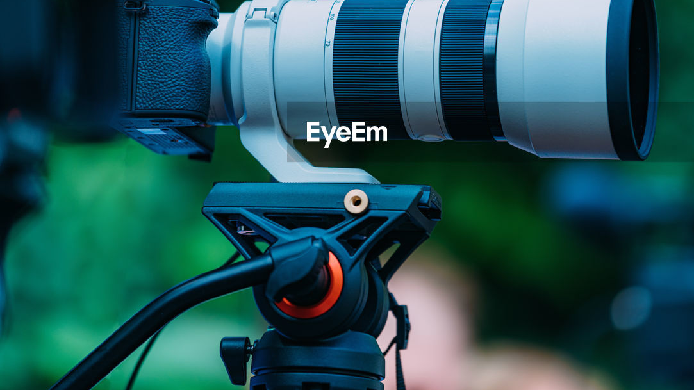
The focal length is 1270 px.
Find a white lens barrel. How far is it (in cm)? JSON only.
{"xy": [471, 68], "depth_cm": 75.6}
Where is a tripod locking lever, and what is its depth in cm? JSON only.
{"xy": [298, 272], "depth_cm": 68.0}
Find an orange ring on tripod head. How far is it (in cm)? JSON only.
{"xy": [325, 299], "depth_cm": 70.7}
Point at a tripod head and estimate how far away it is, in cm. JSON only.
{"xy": [296, 291], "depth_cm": 68.4}
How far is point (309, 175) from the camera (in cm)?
76.3
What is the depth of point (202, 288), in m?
0.697
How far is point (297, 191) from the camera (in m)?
0.742
